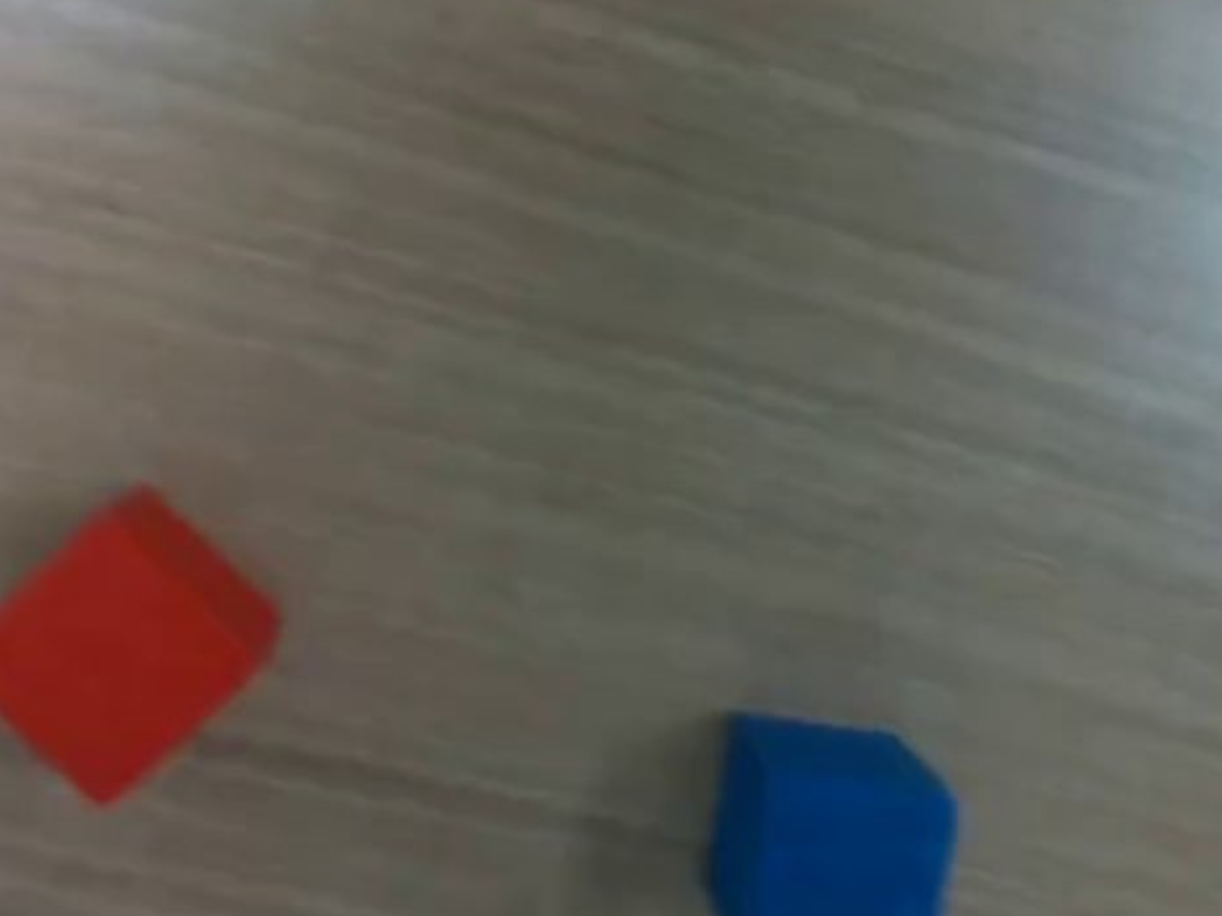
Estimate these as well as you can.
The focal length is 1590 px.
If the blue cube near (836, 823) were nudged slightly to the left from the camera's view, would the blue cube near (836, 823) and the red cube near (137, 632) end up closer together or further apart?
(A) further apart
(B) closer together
(B) closer together
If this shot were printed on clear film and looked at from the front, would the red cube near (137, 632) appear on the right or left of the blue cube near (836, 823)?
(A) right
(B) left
(B) left
